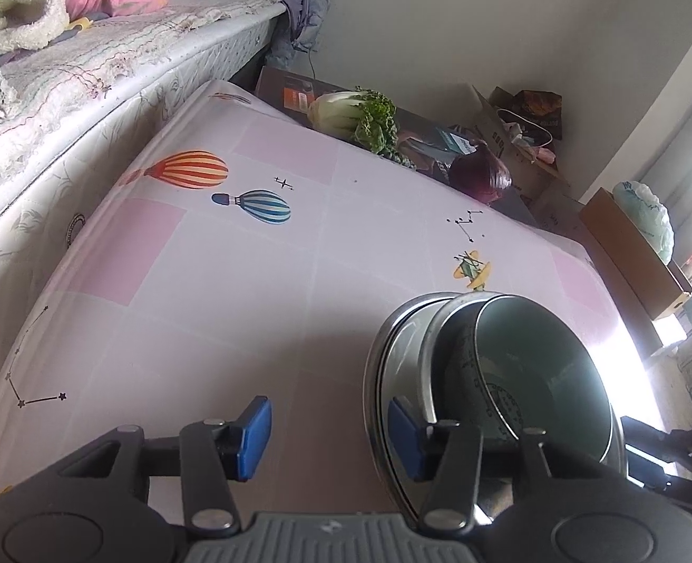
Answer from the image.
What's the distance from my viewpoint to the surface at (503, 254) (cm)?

42.4 cm

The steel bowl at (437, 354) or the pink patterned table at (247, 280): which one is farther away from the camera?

The pink patterned table

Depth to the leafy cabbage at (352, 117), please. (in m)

0.515 m

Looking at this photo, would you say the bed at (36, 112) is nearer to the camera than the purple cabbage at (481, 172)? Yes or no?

Yes

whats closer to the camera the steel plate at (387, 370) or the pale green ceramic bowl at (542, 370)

The steel plate

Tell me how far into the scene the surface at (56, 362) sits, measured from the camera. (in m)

0.161 m

